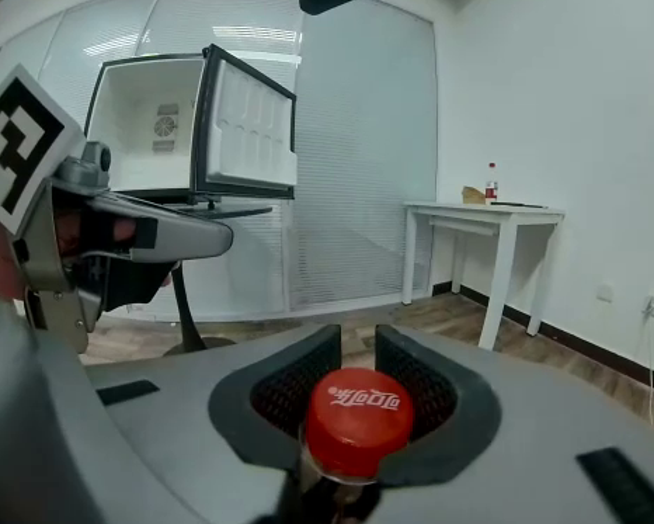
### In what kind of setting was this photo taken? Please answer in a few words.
An indoor room with wood-look flooring

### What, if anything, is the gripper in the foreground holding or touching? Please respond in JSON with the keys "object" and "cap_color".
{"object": "bottle", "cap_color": "red"}

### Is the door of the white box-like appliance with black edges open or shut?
The door of the appliance is open.

### Between the small bottle at (493, 186) and the white table at (489, 221), how far is it? Tell me briefly.
Roughly 30.8 centimetres.

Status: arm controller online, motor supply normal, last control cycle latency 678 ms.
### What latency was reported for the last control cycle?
The reported latency for the last control cycle was 678 ms.

